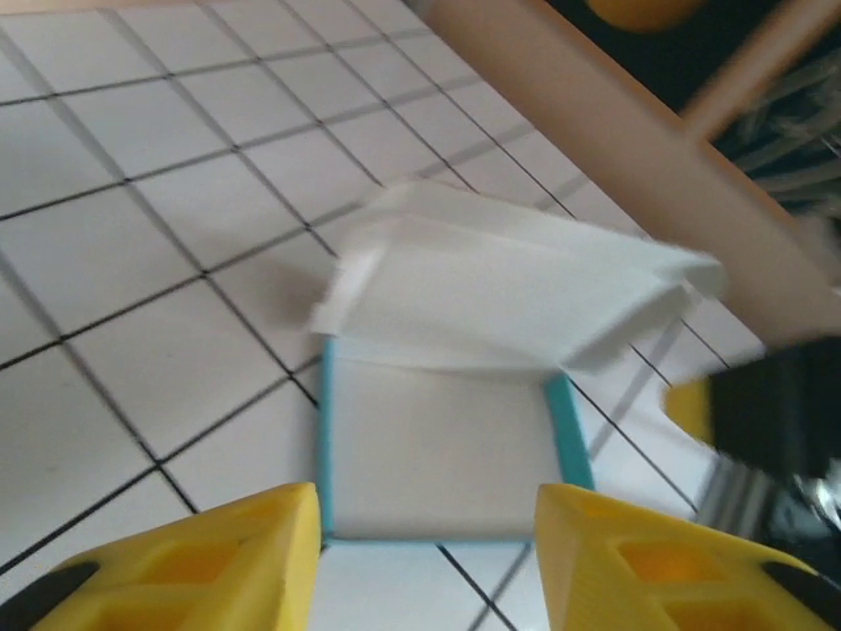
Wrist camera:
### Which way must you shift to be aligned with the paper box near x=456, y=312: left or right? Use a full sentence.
To reach the paper box near x=456, y=312, the hand has to go right.

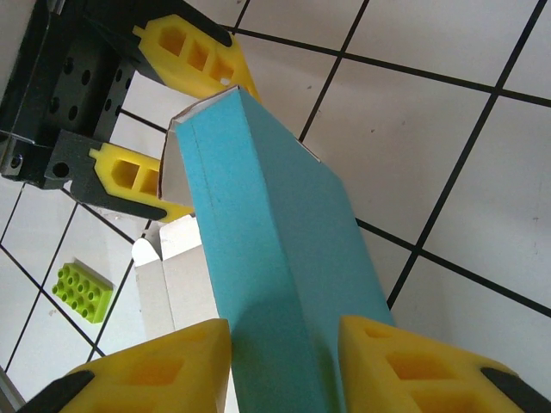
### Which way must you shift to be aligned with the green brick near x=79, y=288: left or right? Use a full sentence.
To reach the green brick near x=79, y=288, the hand has to go left.

